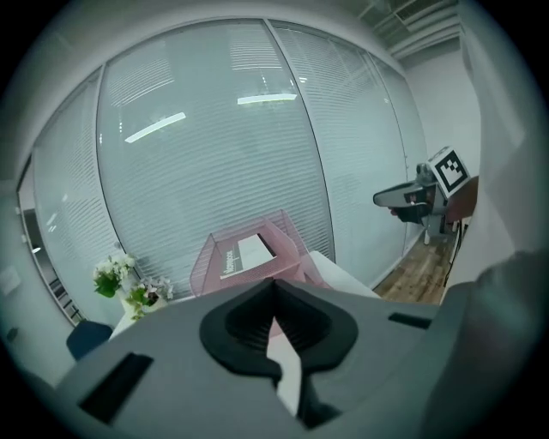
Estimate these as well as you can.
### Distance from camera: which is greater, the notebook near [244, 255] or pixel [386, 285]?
Pixel [386, 285].

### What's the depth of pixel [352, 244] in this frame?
82.1 centimetres.

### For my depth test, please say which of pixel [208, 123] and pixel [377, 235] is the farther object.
Pixel [377, 235].

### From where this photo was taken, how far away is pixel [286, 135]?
56.3 centimetres.

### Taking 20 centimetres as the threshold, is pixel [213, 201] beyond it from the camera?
Yep.

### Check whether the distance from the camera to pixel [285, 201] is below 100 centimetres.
Yep.

